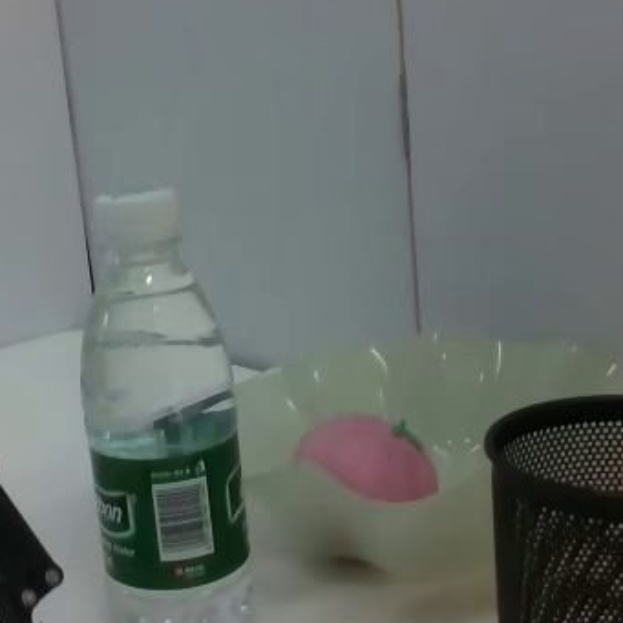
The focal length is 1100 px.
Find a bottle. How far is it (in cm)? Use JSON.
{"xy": [156, 366], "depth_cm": 41.1}
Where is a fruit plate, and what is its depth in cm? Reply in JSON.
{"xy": [439, 384], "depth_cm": 59.7}
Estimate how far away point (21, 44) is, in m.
0.931
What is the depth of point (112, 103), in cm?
90.5
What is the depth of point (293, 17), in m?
0.697
